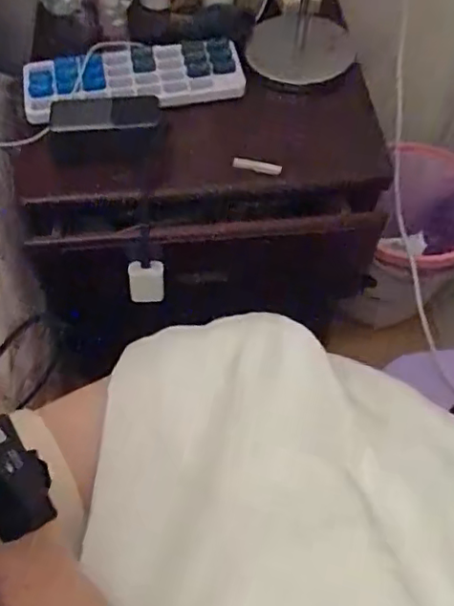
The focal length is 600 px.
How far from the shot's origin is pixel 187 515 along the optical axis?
0.507m

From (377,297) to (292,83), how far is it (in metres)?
0.449

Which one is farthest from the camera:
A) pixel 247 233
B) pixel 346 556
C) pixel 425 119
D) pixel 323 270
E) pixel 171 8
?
pixel 425 119

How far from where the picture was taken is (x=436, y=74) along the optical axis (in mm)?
1361

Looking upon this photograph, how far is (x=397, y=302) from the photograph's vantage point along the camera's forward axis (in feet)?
3.647

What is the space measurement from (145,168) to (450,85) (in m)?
0.899

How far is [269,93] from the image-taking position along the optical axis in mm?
818

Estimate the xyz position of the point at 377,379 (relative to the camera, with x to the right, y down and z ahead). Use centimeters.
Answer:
(14.4, 7.5, 59.4)

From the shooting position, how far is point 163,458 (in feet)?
1.714

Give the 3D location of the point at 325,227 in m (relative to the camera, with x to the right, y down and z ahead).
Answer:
(0.117, -0.089, 0.750)

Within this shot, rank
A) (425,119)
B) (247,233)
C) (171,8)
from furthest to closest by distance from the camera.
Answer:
(425,119) → (171,8) → (247,233)

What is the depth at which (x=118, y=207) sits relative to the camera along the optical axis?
74.4 centimetres

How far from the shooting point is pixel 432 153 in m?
1.108

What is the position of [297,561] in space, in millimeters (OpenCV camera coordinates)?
(59, 216, 493)

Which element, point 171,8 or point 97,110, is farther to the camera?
point 171,8

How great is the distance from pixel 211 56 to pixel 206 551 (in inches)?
24.62

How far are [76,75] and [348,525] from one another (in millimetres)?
649

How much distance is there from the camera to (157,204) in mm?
737

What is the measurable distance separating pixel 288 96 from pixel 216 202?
18.7 centimetres

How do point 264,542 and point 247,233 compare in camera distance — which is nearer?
point 264,542

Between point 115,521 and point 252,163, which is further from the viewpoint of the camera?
point 252,163

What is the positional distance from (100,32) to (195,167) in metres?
0.274

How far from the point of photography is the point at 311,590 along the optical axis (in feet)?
1.586
